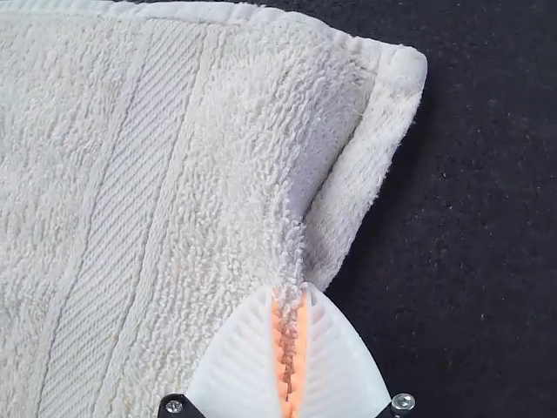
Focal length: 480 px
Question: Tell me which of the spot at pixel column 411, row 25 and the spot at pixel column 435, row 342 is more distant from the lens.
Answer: The spot at pixel column 411, row 25.

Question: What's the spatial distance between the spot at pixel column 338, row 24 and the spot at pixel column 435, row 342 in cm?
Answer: 10.5 cm.

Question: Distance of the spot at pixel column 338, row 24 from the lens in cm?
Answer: 14.8 cm.

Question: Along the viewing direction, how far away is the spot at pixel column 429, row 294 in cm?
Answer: 12.4 cm.

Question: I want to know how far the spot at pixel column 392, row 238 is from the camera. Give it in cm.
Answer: 12.9 cm.

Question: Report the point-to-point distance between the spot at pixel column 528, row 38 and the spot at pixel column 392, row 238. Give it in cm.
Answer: 9.4 cm.

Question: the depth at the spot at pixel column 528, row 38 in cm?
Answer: 14.2 cm.

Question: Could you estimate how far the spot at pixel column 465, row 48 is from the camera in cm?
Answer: 14.3 cm.

